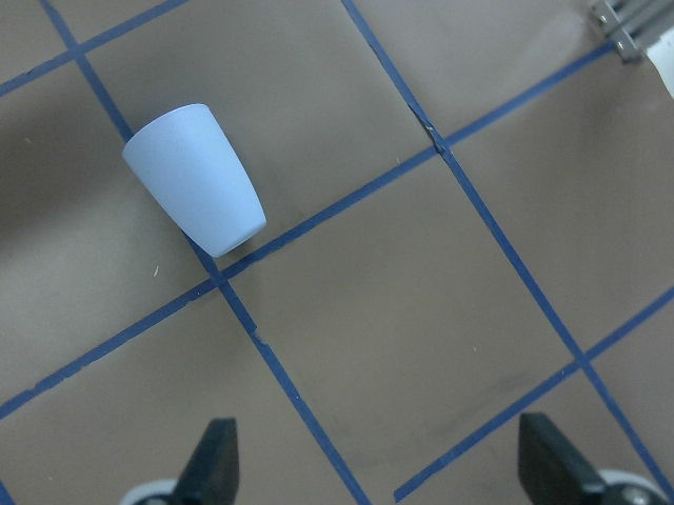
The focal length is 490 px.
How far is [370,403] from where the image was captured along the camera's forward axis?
43.1cm

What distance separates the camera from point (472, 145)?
46.4cm

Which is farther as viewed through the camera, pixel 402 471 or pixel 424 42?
pixel 424 42

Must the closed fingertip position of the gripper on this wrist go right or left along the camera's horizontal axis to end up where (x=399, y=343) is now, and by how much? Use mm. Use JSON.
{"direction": "right", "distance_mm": 43}

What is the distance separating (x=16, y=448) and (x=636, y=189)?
60.3 cm

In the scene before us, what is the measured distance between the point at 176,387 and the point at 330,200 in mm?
210

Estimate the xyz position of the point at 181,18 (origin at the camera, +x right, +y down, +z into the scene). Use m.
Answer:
(-0.143, -0.216, 0.446)

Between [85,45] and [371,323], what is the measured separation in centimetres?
35.6

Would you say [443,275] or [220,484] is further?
[443,275]

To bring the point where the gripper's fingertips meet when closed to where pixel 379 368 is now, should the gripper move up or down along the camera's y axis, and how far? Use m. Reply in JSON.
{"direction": "down", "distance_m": 0.044}

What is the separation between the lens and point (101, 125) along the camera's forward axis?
430 mm

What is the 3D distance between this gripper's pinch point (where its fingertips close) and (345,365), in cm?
27.4

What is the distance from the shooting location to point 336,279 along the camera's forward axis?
0.438 meters

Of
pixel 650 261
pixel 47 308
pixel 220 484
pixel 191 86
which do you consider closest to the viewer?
pixel 220 484

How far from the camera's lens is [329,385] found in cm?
42.8

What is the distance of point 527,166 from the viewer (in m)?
0.468

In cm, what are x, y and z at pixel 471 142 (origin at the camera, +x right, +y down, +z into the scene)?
(12.6, -10.6, 46.4)

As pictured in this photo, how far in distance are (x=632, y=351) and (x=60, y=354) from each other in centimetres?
51.3

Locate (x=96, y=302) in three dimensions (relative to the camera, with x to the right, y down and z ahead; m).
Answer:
(-0.205, 0.041, 0.415)

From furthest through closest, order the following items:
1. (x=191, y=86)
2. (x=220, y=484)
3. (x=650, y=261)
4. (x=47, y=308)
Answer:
1. (x=650, y=261)
2. (x=191, y=86)
3. (x=47, y=308)
4. (x=220, y=484)

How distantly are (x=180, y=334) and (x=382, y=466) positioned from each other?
0.210 meters

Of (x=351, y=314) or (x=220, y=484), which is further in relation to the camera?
(x=351, y=314)

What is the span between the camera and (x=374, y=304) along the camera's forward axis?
440mm

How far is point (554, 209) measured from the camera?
0.466 m

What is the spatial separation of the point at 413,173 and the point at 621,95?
0.755ft

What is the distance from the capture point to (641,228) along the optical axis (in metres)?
0.474

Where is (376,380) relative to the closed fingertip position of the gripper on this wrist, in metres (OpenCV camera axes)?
(0.022, 0.054, 0.273)
